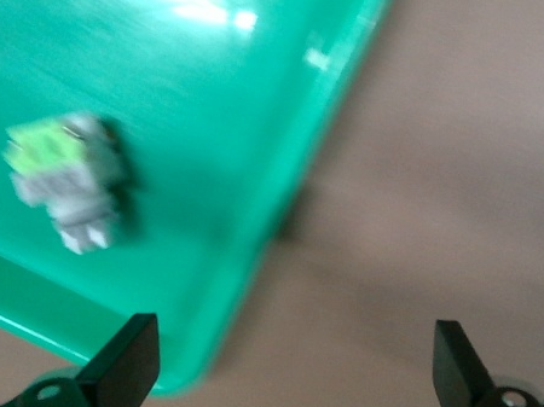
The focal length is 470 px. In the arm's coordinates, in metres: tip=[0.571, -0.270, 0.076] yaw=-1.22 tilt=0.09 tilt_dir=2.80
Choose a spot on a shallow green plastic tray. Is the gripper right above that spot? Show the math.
Shallow green plastic tray: pixel (200, 10)
Going straight down, the gripper lands at: (316, 263)
Offset right in the picture ≈ -0.051 m
Offset up in the picture ≈ 0.127 m
Picture right, in the arm's axes = (cos(yaw), sin(yaw)) = (cos(-1.22), sin(-1.22)) = (0.344, -0.939)
Picture up, in the arm's axes = (-sin(yaw), cos(yaw)) = (0.939, 0.344)
Move = offset right * picture right + offset up * picture up = -0.051 * (0.344, -0.939) + 0.127 * (0.939, 0.344) = (0.102, 0.092) m
New position = tip + move = (0.571, -0.270) + (0.102, 0.092) = (0.673, -0.178) m
Distance to move = sqrt(0.102^2 + 0.092^2) = 0.137 m
Lined up (within 0.02 m)? 0.137 >= 0.02, so no
